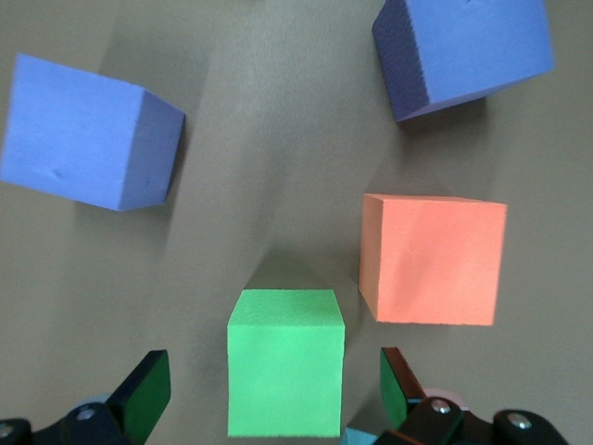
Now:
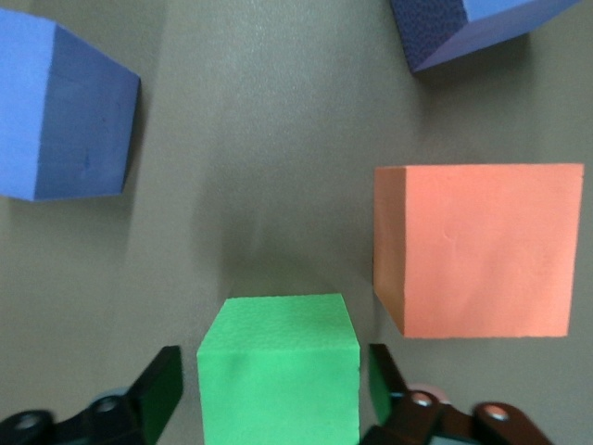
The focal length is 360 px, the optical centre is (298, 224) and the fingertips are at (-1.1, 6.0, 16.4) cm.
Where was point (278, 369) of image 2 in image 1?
[285, 340]
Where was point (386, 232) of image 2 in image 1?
[369, 244]
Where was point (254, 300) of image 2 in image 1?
[265, 292]
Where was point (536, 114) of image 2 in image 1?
[489, 158]
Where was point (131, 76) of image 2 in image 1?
[180, 114]
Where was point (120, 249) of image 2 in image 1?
[160, 247]
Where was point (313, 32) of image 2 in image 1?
[321, 87]
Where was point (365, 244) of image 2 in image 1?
[353, 252]
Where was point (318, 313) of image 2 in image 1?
[315, 303]
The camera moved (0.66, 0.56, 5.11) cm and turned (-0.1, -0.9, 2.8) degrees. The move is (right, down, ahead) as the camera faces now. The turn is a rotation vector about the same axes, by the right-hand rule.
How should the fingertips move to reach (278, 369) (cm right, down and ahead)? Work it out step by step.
Same point in image 1: (285, 340)
Lens distortion: small
With the camera's turn undone = (285, 340) rotated by (0.1, 0.9, -2.8) degrees = (296, 340)
Disparity in y = 340 - 369 = -29 px
Pixels from centre = 340 - 224 = 116 px
Depth = (focal length * move down - pixels from centre * move ahead) / disparity = (360 * 0.56 - 116 * 5.11) / (-29) = (201.6 - 592.76) / (-29) = -391.16 / (-29) = 13.5 cm
Right of the camera = (x - centre x) * depth / focal length = (278 - 298) * 13.5 / 360 = -0.8 cm
Down from the camera = (y - centre y) * depth / focal length = (369 - 224) * 13.5 / 360 = 5.4 cm
Offset = (right, down, depth) - fingertips = (-0.8, 5.4, 13.5) - (-1.1, 6.0, 16.4) = (0.3, -0.6, -2.9) cm
Would the fingertips close on that exact spot? maybe
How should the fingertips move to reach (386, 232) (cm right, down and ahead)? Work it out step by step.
Same point in image 1: (369, 244)
Lens distortion: small
With the camera's turn undone = (369, 244) rotated by (0.1, 0.9, -2.8) degrees = (376, 240)
Disparity in x = 376 - 386 = -10 px
Pixels from centre = 376 - 298 = 78 px
Depth = (focal length * move right - pixels from centre * move ahead) / disparity = (360 * 0.66 - 78 * 5.11) / (-10) = (237.6 - 398.58) / (-10) = -160.98 / (-10) = 16.1 cm
Right of the camera = (x - centre x) * depth / focal length = (386 - 298) * 16.1 / 360 = 3.9 cm
Down from the camera = (y - centre y) * depth / focal length = (232 - 224) * 16.1 / 360 = 0.4 cm
Offset = (right, down, depth) - fingertips = (3.9, 0.4, 16.1) - (-1.1, 6.0, 16.4) = (5.0, -5.6, -0.3) cm
Would the fingertips close on that exact spot? no
